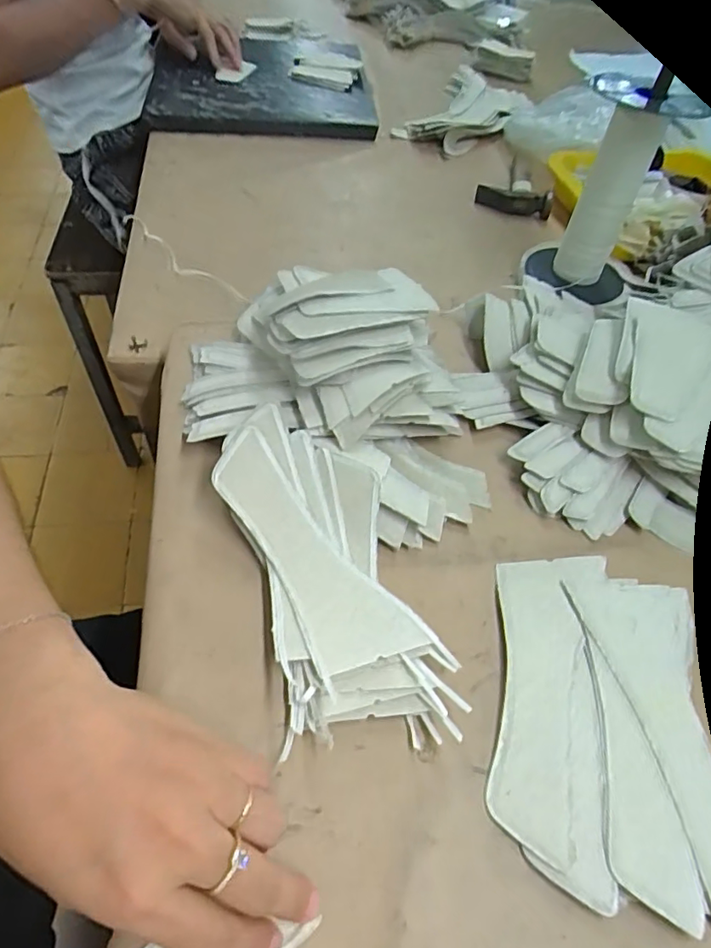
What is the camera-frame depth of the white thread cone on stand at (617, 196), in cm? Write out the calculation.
Edge pixels: (644, 111), (571, 285)
Real span parallel to the image plane ≈ 17.0 cm
Apparent span = √((644 − 571)² + (285 − 111)²) = 189 px
Focal length ≈ 560 px
Distance = focal length × real span ÷ apparent span = 560 × 17.0 ÷ 189 = 50.4 cm
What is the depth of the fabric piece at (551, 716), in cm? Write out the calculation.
Edge pixels: (574, 557), (590, 909)
Real span parallel to the image plane ≈ 18.8 cm
Apparent span = √((590 − 574)² + (909 − 557)²) = 352 px
Distance = focal length × real span ÷ apparent span = 560 × 18.8 ÷ 352 = 29.9 cm
